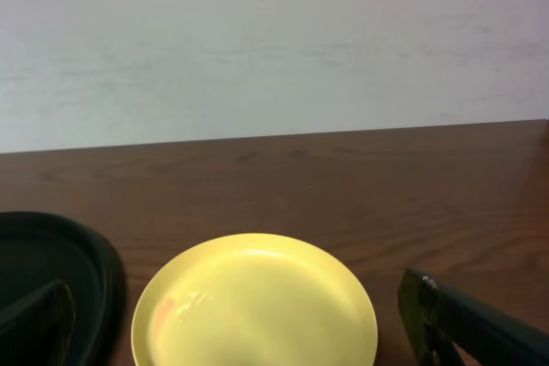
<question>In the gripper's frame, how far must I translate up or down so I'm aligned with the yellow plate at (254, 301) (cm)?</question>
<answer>down by 14.7cm</answer>
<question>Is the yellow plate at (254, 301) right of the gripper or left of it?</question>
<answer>right</answer>
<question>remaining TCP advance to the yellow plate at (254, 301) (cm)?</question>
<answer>15.1cm</answer>
